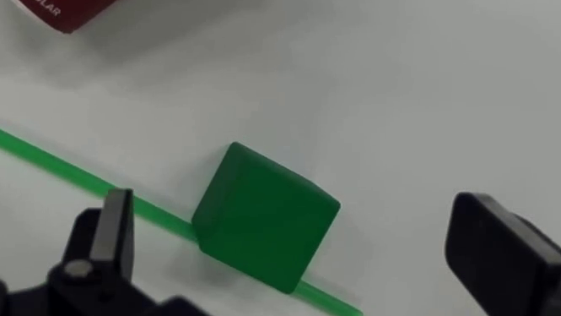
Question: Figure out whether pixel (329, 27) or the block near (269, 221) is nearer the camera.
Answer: block near (269, 221)

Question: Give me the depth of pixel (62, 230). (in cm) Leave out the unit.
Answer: 29.3

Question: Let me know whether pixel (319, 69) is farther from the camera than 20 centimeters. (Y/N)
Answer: Y

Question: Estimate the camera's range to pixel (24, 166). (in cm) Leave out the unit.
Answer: 28.3

